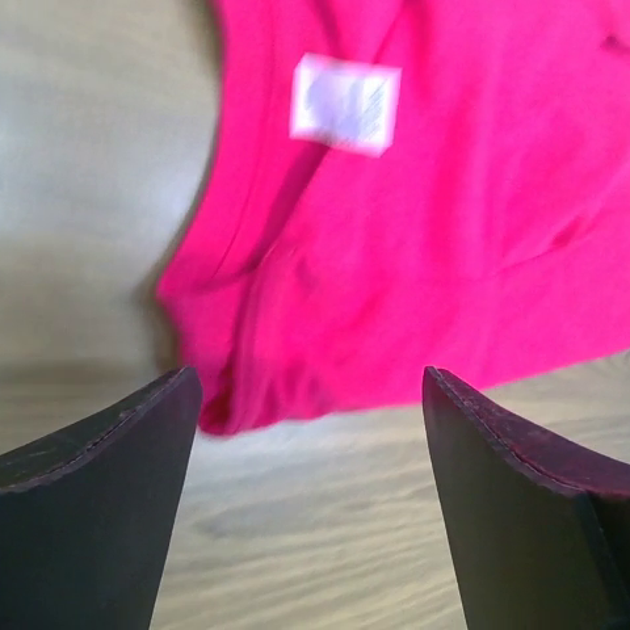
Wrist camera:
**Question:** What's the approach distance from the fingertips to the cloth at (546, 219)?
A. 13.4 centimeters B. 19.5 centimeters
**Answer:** A

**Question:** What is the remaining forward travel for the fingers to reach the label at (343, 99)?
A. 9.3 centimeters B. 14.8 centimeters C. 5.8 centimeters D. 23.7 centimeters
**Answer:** A

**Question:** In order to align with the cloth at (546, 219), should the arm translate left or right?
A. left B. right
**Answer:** B

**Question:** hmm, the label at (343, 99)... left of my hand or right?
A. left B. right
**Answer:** B

